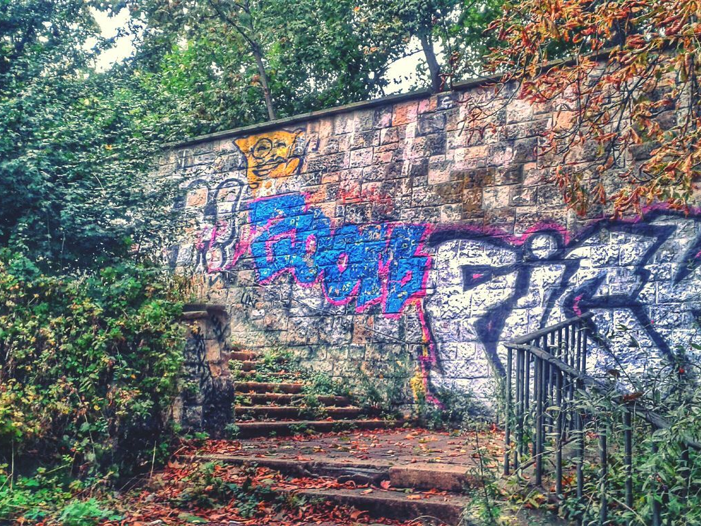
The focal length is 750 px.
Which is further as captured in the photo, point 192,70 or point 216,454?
point 192,70

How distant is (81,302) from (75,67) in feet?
13.7

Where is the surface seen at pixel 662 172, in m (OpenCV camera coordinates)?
(2.38, -0.69, 5.69)

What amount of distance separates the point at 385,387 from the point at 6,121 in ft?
15.6

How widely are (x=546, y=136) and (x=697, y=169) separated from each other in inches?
76.9

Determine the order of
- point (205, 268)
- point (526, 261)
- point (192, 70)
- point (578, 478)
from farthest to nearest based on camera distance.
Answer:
point (192, 70)
point (205, 268)
point (526, 261)
point (578, 478)

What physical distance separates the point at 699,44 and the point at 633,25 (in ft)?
7.81

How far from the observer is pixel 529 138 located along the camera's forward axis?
7998mm

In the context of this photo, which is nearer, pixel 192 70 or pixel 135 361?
pixel 135 361

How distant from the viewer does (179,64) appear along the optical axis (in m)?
17.1

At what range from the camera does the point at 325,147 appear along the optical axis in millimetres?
9640

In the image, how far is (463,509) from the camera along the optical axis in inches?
191

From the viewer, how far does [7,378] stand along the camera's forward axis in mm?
6225

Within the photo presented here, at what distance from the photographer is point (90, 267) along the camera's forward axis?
7.27 metres

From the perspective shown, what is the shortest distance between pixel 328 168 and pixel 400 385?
2.91 m

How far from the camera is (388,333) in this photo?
876cm

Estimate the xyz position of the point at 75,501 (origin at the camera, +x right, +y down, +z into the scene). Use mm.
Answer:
(-1994, 1728, 5539)

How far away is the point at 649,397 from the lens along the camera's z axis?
409cm

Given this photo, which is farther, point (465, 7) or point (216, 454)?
point (465, 7)

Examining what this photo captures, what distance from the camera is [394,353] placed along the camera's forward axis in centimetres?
866

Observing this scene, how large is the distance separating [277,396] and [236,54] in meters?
7.77

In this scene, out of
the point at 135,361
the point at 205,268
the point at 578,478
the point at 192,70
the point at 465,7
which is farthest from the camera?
the point at 192,70

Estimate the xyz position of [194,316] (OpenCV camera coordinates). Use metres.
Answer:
(-1.45, 0.50, 7.02)
